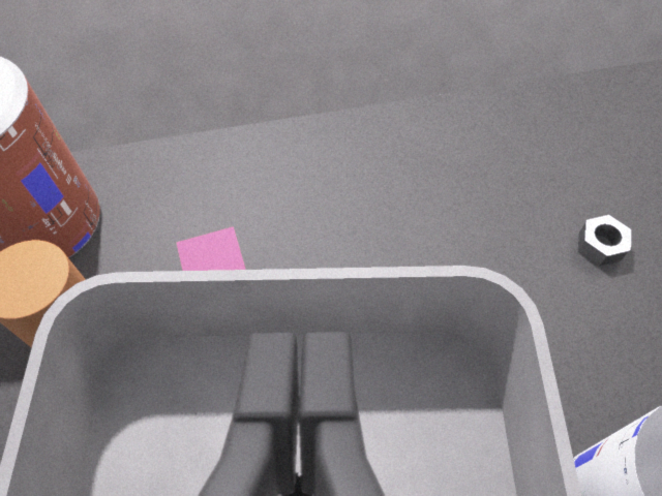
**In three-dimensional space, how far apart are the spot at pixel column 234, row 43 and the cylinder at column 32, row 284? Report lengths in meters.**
About 0.446 metres, straight-line.

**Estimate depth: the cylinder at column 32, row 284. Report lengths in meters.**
The cylinder at column 32, row 284 sits about 0.275 metres away.

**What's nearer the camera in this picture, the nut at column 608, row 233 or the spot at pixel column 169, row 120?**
It looks like the nut at column 608, row 233 is nearer.

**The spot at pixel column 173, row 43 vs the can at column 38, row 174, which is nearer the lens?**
It's the can at column 38, row 174.

